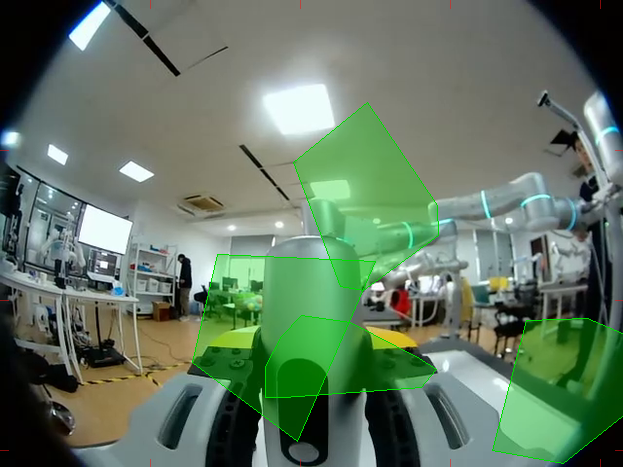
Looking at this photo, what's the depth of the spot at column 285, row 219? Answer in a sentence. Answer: That's 4.65 m.
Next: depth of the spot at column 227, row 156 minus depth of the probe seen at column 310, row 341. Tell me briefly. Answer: 2.36 m farther.
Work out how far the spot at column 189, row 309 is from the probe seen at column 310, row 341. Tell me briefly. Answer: Around 5.72 m.
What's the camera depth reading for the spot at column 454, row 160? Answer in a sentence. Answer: It's about 2.31 m away.
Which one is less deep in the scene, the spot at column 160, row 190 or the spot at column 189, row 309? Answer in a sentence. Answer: The spot at column 160, row 190 is nearer the lens.
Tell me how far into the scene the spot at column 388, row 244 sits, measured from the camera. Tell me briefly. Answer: Somewhere near 0.60 m.
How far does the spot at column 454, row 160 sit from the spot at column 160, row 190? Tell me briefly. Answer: 5.06 m or so.
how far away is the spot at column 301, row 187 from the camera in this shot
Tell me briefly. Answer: Close to 3.41 m.
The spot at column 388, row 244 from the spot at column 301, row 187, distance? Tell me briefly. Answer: Somewhere around 3.00 m.
